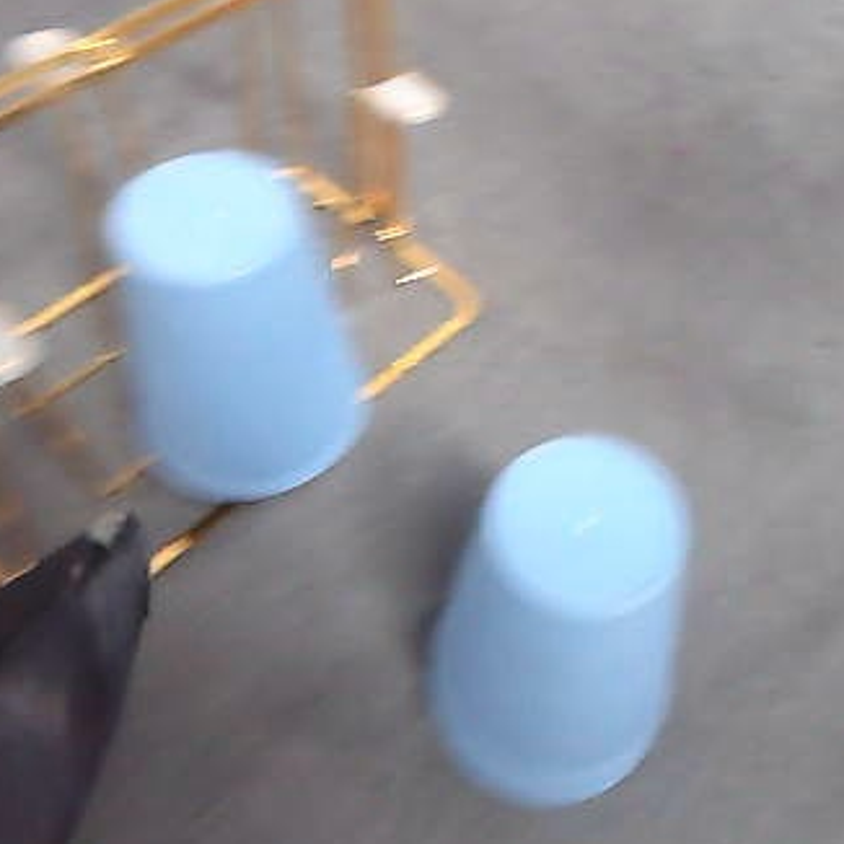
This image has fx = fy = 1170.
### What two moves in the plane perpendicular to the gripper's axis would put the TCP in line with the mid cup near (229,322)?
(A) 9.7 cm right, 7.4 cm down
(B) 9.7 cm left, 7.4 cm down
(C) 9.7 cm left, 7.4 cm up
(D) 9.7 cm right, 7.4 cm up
B

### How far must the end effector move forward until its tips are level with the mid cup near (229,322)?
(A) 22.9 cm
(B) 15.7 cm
A

